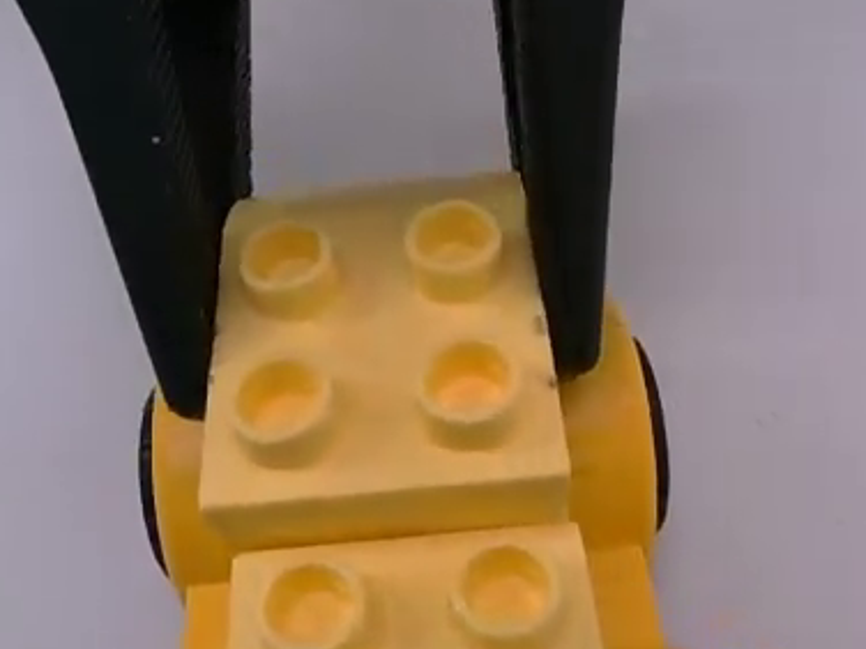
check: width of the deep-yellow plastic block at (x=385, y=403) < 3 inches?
yes
